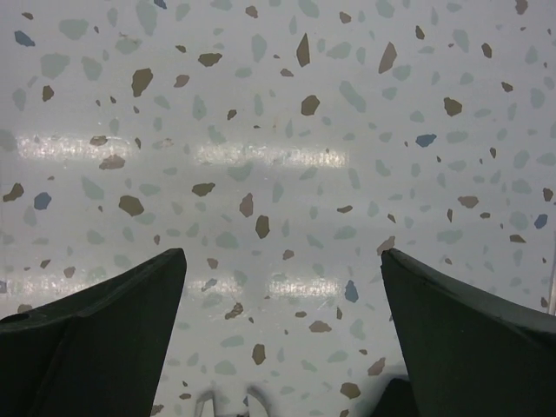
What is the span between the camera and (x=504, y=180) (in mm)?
323

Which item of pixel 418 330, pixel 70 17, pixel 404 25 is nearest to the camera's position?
pixel 418 330

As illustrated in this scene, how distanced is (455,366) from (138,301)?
0.090 m

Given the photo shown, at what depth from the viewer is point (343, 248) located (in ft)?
1.027

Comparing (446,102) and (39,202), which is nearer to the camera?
(39,202)

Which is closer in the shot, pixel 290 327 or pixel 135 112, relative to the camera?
pixel 135 112

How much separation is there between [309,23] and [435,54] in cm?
11.6

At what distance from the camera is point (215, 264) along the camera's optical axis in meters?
0.301

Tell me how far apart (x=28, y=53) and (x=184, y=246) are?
194 mm

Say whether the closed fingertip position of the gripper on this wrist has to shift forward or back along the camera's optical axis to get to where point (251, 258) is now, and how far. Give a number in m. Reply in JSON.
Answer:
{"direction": "forward", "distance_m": 0.155}

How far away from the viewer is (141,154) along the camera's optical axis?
0.930 ft

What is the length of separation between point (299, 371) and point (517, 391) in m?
0.284

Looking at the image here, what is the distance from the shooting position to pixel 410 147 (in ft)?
1.013

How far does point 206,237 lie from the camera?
0.976 feet

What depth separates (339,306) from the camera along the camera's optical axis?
31.9 centimetres

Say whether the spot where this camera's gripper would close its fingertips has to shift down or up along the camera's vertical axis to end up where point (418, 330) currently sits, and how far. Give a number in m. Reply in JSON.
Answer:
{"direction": "down", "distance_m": 0.020}

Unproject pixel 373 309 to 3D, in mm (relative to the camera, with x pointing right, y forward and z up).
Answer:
(84, 324, -91)

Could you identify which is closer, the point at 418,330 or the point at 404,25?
the point at 418,330

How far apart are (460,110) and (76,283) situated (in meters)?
0.372

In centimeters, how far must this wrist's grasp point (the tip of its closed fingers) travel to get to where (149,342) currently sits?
6.2

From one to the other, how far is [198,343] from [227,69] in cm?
24.1

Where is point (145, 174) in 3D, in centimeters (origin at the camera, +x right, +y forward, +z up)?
(-11.7, 28.6, 3.3)

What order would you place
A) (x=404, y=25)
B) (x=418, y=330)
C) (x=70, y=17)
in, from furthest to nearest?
(x=404, y=25) > (x=70, y=17) > (x=418, y=330)

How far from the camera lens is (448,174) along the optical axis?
31.6cm

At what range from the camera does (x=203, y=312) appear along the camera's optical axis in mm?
305

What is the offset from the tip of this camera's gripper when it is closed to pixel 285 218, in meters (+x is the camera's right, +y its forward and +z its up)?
(0.002, 0.154, 0.014)

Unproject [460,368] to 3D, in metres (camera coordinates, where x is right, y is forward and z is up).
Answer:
(0.043, 0.083, -0.038)
